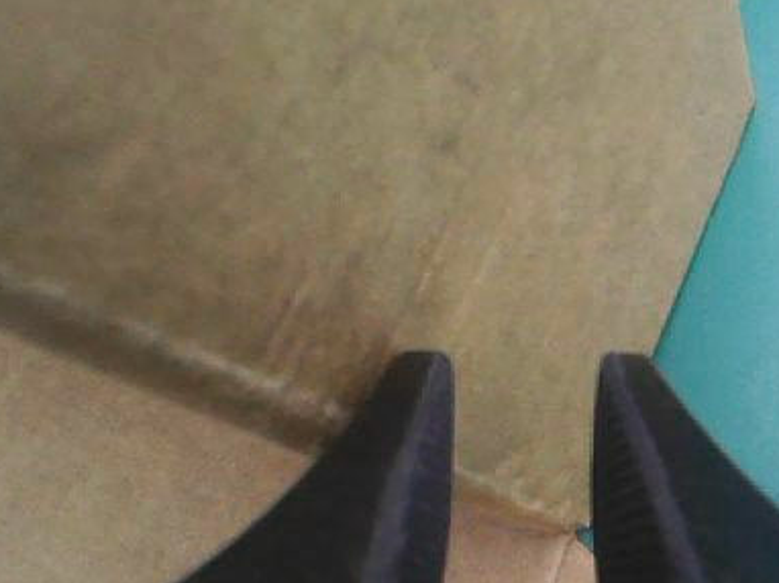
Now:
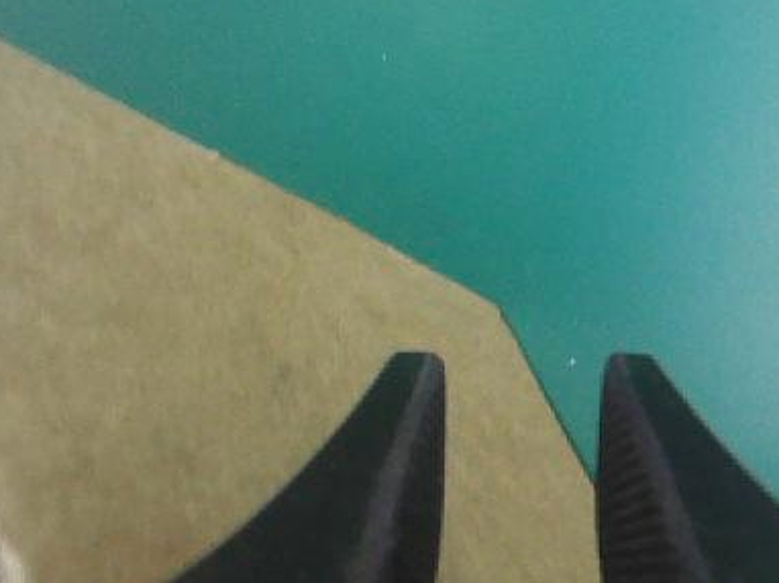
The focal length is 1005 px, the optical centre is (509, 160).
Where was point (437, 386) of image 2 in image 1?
on the gripper
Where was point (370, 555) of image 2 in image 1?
on the gripper
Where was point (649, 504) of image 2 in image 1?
on the gripper
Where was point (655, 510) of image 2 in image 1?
on the gripper
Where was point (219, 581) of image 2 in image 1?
on the gripper
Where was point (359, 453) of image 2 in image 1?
on the gripper
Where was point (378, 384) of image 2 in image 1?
on the gripper
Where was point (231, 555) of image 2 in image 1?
on the gripper
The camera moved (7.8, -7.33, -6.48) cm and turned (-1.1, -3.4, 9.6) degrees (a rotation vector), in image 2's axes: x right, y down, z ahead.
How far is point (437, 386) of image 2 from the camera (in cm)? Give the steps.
Match in image 1: it moves with the camera, so can't triangulate
Depth by eye ≈ 10.8 cm
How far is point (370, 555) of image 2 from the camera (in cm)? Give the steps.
Match in image 1: it moves with the camera, so can't triangulate
Depth by eye ≈ 7.6 cm
